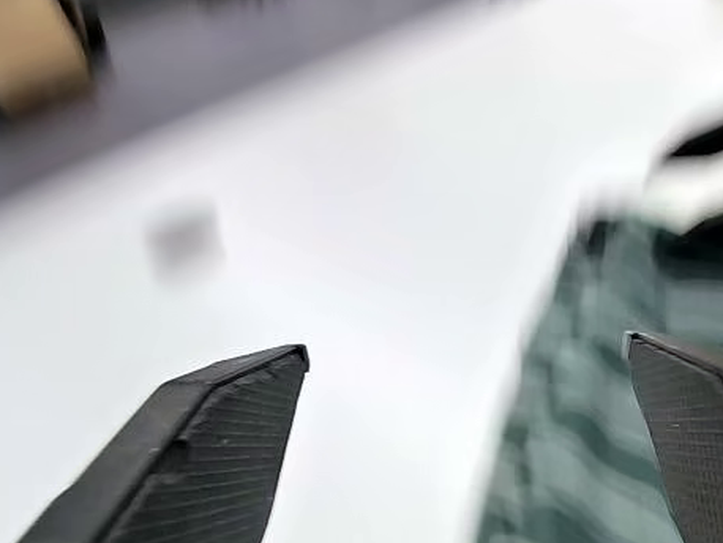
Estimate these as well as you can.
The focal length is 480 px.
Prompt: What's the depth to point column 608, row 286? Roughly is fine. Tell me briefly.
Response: Point column 608, row 286 has a depth from the camera of 0.28 meters.

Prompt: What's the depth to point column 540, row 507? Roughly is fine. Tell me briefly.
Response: Point column 540, row 507 has a depth from the camera of 0.19 meters.

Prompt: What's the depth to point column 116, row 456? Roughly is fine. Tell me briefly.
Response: Point column 116, row 456 has a depth from the camera of 0.06 meters.

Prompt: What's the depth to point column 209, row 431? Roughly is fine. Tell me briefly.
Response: Point column 209, row 431 has a depth from the camera of 0.07 meters.

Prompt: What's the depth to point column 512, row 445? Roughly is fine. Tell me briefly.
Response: Point column 512, row 445 has a depth from the camera of 0.23 meters.

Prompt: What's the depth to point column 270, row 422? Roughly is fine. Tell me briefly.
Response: Point column 270, row 422 has a depth from the camera of 0.09 meters.

